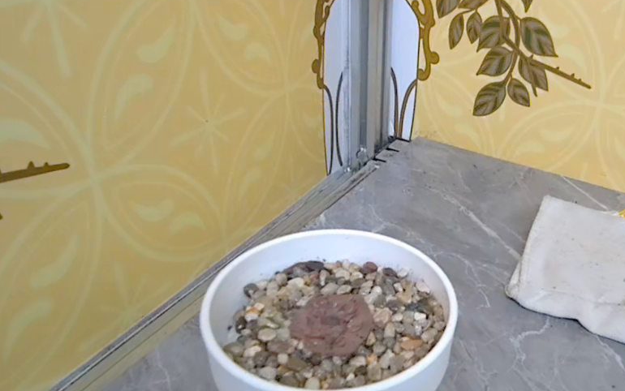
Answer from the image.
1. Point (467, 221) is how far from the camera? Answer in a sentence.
In camera coordinates, point (467, 221) has a depth of 42.2 centimeters.
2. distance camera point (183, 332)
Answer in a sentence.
Measured from the camera, point (183, 332) is 33.1 centimeters away.
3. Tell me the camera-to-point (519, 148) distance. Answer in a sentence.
Point (519, 148) is at a depth of 52.3 centimeters.
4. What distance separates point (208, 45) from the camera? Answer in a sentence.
Along the camera's viewing axis, point (208, 45) is 41.0 centimeters out.
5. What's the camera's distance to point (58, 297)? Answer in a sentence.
Point (58, 297) appears at a camera distance of 35.7 centimeters.
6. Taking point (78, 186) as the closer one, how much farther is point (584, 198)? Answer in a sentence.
How much farther point (584, 198) is than point (78, 186) from the camera: 10.0 centimeters.
